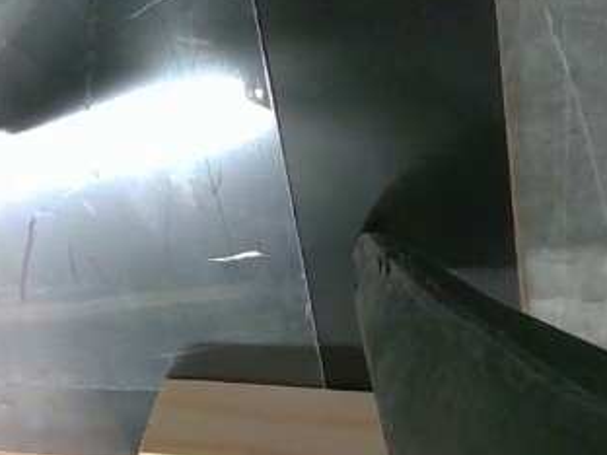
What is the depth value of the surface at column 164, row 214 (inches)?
That's 6.3in.
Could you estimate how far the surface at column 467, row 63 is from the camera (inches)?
Around 5.3in.
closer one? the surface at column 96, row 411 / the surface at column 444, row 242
Looks like the surface at column 444, row 242.
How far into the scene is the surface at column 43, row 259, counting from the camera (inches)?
The depth is 6.7in.
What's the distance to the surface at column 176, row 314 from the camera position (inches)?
Roughly 6.9in.
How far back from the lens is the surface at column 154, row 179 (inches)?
Roughly 6.1in.
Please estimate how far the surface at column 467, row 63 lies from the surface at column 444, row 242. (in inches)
Just about 1.4in.
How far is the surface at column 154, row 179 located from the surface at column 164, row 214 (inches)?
It's about 0.3in.
